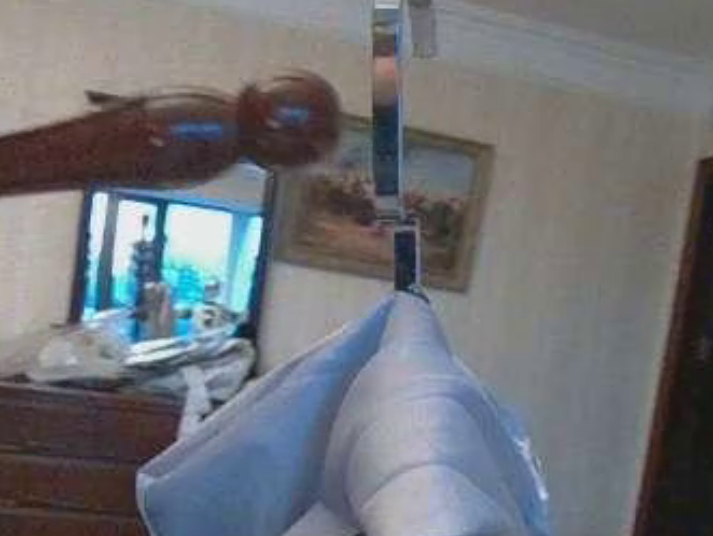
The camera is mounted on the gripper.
Do you think the surface at <276, 110> or the surface at <686, 24> is closer to the camera?
Answer:
the surface at <276, 110>
is the camera less than 300 centimeters away from the surface at <653, 293>
Answer:
no
What distance separates the surface at <276, 110> from the surface at <670, 41>?
Answer:
~371 centimeters
What's the z-distance of the surface at <670, 41> from the camera?
Answer:
~360 centimeters
Checking: how far is the surface at <212, 222> from my camera right now?
Answer:
~329 centimeters
Do you think the surface at <70, 35> or the surface at <5, 448> is closer to the camera?
Answer:
the surface at <5, 448>
